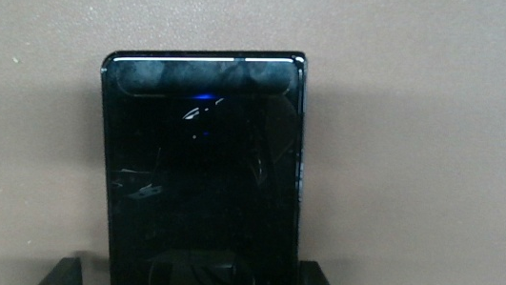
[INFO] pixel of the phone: column 204, row 210
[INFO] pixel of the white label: No white label visible.
